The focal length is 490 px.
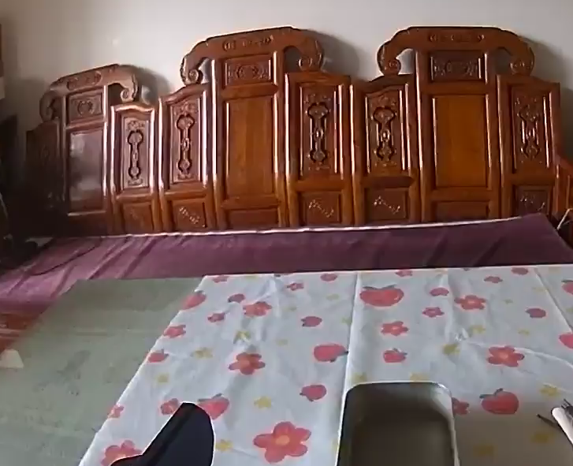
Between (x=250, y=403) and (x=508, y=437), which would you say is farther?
(x=250, y=403)

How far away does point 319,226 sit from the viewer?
1.61 meters

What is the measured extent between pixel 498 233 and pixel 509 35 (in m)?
0.68

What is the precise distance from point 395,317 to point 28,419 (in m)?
0.63

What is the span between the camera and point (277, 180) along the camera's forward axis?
1.65 metres

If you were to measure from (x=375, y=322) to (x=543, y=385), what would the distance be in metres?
0.30

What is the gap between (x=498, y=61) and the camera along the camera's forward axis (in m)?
1.43

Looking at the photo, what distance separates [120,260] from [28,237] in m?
0.66

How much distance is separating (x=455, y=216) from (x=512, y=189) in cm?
21.5

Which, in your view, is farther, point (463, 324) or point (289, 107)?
point (289, 107)

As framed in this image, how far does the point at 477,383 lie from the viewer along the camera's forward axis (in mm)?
590

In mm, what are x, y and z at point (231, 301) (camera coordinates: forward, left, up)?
(925, 108, -129)

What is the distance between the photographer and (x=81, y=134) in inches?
72.04

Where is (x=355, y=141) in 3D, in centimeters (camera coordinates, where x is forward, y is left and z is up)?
(157.3, -21.9, 30.2)

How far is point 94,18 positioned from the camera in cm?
174.4

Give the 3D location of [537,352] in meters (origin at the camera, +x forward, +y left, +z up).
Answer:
(0.626, -0.363, -0.176)

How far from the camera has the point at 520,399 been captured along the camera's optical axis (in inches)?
21.33

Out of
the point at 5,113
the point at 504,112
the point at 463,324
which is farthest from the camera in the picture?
the point at 5,113

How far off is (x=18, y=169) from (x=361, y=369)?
1.88 metres

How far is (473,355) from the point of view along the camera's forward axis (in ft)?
2.14

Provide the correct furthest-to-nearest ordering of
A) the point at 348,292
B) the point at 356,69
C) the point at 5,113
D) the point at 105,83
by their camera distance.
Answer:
the point at 5,113
the point at 105,83
the point at 356,69
the point at 348,292

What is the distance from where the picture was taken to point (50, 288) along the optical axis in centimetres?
137.2

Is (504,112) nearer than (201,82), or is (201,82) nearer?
(504,112)
